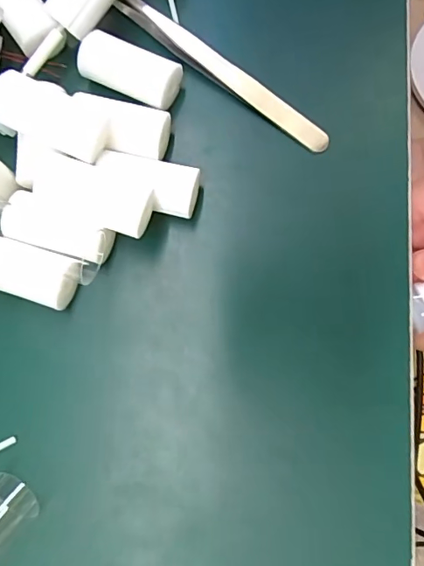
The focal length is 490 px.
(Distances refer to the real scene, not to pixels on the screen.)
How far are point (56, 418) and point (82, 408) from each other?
1.1 cm

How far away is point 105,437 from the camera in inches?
7.58

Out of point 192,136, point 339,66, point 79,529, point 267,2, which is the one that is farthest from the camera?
point 339,66

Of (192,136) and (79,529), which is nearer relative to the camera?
(79,529)

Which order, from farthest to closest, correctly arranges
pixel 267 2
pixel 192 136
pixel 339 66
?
pixel 339 66 → pixel 267 2 → pixel 192 136

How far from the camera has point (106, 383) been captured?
0.195 meters

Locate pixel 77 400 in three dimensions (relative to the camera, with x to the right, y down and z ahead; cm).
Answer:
(-5.3, 4.6, 19.5)

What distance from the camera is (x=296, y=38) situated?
0.870 ft

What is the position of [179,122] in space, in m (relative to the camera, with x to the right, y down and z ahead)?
(-0.014, -0.072, 0.216)

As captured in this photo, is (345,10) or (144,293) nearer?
(144,293)

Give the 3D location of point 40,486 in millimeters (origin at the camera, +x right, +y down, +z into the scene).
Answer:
(-65, 76, 190)

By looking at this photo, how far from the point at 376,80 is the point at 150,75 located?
0.476 feet

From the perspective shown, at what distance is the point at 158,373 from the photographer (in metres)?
0.195

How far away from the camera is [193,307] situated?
7.98 inches

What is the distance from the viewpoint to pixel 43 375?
0.647 ft

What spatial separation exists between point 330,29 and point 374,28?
0.082 feet

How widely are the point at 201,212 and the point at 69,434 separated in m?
0.103

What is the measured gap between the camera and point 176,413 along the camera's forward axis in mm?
192

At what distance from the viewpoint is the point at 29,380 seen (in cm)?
19.7

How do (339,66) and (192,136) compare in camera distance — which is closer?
(192,136)

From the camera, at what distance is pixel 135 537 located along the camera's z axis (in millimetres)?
192

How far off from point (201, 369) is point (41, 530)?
0.083 meters

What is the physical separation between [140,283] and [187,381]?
4.4 centimetres
